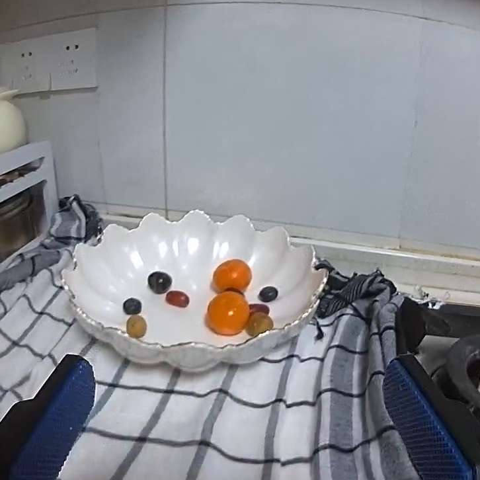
Input: Width of the orange @ column 227, row 311 please.
Output: A gripper closing on the orange @ column 227, row 311 needs an opening of about 44 millimeters.
Input: How far would I have to move to get from the orange @ column 227, row 311 to the bowl @ column 109, row 272 in a straight line?
Output: The distance of the orange @ column 227, row 311 from the bowl @ column 109, row 272 is about 162 millimeters.
Input: How far is the orange @ column 227, row 311 from where the picture was taken?
Output: Relative to the camera, the orange @ column 227, row 311 sits at a depth of 412 millimeters.
Input: For this image, determine the depth of the dark round fruit @ column 160, row 281.
Output: The range from the camera to the dark round fruit @ column 160, row 281 is 480 millimeters.
Input: distance camera the bowl @ column 109, row 272
Output: The z-distance from the camera to the bowl @ column 109, row 272 is 476 millimeters.
